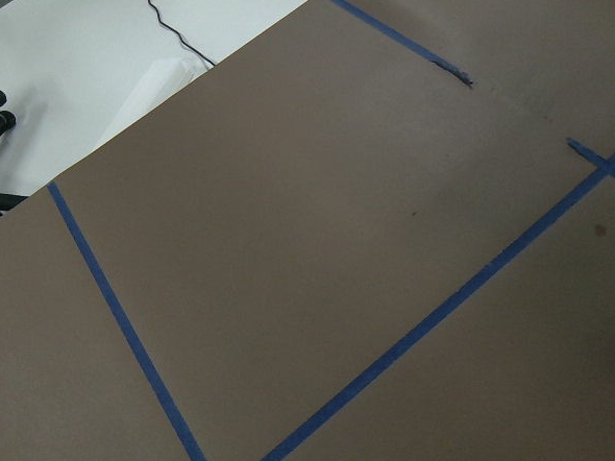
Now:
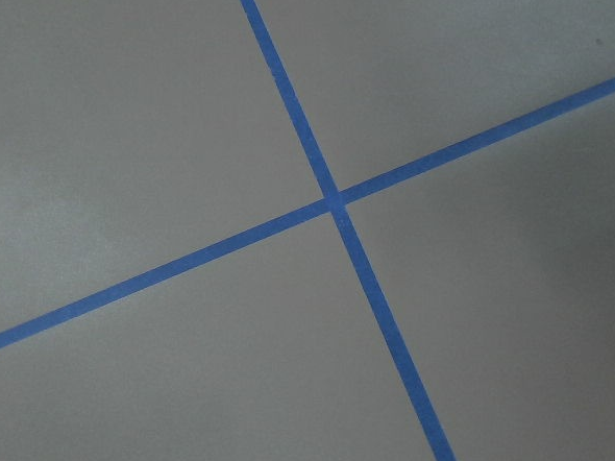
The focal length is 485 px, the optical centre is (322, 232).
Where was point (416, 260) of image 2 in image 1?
out of view
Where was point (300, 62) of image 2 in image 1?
[177, 369]
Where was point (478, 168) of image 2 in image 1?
[338, 431]
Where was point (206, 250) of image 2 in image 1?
out of view
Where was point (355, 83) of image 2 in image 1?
[225, 377]
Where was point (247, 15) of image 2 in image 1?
[129, 337]
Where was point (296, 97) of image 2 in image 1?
[178, 403]
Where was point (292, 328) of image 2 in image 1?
out of view
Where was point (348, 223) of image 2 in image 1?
out of view
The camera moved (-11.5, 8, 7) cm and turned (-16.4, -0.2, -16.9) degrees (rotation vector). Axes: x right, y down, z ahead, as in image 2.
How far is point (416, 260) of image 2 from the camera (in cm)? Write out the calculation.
In image 1: out of view, so can't triangulate
Depth ≈ 30.0 cm
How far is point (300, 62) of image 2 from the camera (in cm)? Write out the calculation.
In image 1: (177, 369)
Lens distortion: small
Corrected for the turn = (177, 369) rotated by (16.4, 0.2, 16.9) degrees = (170, 183)
Parallax in x = 170 − 300 = -130 px
Pixels from centre = 170 − 322 = -152 px
Depth = (focal length × move right − pixels from centre × move ahead) ÷ parallax = (485 × (-11.5) − (-152) × 7) ÷ (-130) = (-5577.5 − (-1064)) ÷ (-130) = -4513.5 ÷ (-130) = 34.7 cm
